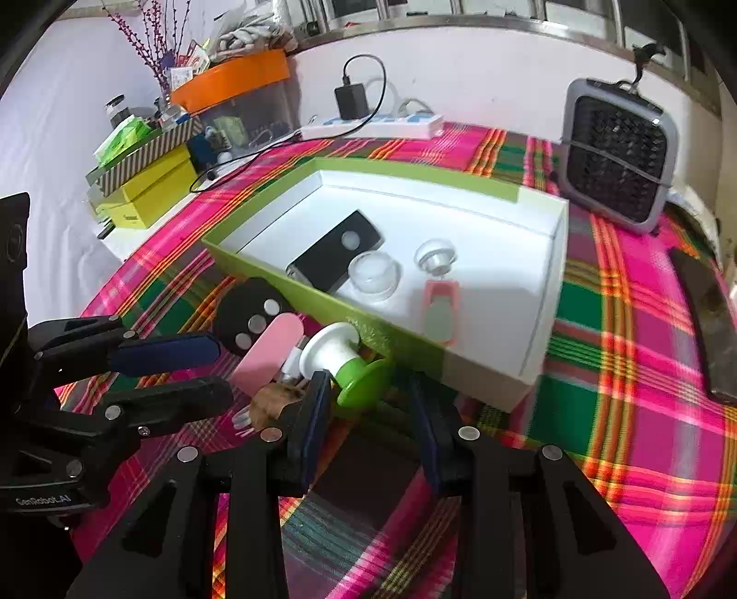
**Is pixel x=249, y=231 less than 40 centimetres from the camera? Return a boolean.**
True

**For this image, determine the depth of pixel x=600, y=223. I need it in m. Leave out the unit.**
0.189

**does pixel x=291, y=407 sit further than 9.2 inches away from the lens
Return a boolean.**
False

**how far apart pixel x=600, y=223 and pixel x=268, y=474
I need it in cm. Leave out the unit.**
30.4

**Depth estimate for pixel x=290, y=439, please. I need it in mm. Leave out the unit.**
78

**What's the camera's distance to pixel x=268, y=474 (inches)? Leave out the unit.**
2.5

